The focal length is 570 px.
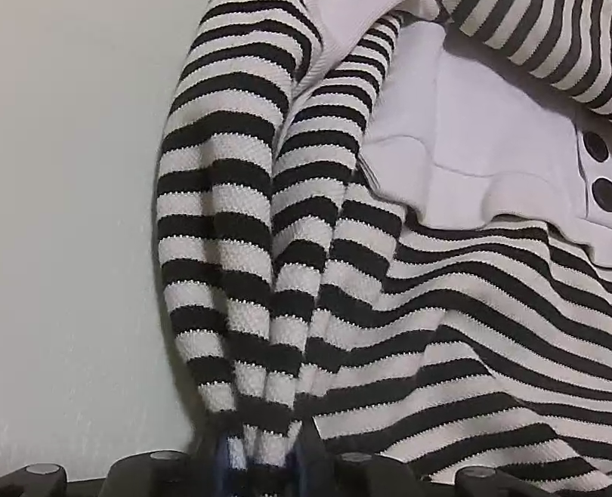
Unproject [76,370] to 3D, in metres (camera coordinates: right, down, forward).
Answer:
(-0.068, 0.036, 0.155)

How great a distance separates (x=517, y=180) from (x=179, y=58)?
154 mm

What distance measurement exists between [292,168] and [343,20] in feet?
0.28

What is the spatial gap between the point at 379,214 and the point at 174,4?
13.2 cm

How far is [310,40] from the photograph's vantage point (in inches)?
7.87

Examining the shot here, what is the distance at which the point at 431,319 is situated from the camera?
0.19 meters

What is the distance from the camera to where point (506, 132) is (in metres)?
0.26

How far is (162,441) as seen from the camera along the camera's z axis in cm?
15.6

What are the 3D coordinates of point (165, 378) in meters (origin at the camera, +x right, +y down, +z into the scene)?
(-0.043, 0.039, 0.165)

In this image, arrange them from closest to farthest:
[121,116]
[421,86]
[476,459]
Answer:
[476,459] < [121,116] < [421,86]

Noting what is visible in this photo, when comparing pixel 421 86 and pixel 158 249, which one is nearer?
pixel 158 249

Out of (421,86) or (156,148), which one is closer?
(156,148)

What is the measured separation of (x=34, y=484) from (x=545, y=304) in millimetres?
200

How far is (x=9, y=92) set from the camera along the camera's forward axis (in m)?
0.18

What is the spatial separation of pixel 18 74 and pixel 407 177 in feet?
0.49

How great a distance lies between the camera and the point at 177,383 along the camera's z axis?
0.543 ft

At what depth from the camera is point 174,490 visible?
92 millimetres

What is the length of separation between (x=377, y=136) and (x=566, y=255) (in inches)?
4.19

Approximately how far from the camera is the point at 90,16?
20.8 cm

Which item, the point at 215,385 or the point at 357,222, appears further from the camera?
the point at 357,222

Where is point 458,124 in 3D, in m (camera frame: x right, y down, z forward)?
(0.068, -0.056, 0.241)

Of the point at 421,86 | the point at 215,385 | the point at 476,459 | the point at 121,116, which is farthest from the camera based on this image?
the point at 421,86

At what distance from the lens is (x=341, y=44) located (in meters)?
0.21
